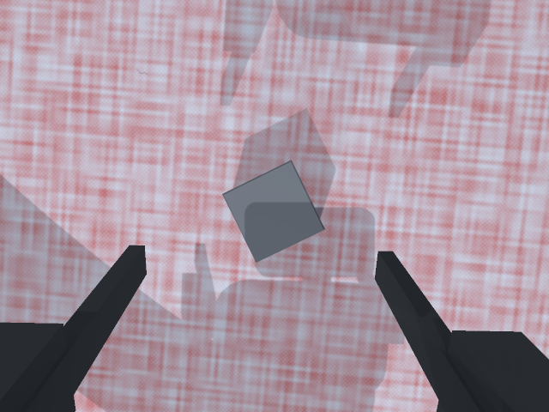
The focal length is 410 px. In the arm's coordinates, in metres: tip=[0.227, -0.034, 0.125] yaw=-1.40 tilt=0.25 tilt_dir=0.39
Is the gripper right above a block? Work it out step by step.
Block: at (274, 211)
Going straight down, the gripper lands at: (268, 240)
Offset right in the image ≈ 0.002 m
Offset up in the image ≈ 0.014 m
Image right, in the arm's axes = (cos(yaw), sin(yaw)) = (cos(-1.40), sin(-1.40)) = (0.170, -0.985)
Image up, in the arm's axes = (-sin(yaw), cos(yaw)) = (0.985, 0.170)
Move = offset right × image right + offset up × image up = 0.002 × (0.170, -0.985) + 0.014 × (0.985, 0.170) = (0.014, 0.000) m
Target = tip + move = (0.227, -0.034) + (0.014, 0.000) = (0.241, -0.034) m
Distance to move = √(0.014² + 0.000²) = 0.014 m
Lined up (within 0.02 m)? 0.014 < 0.02, so yes
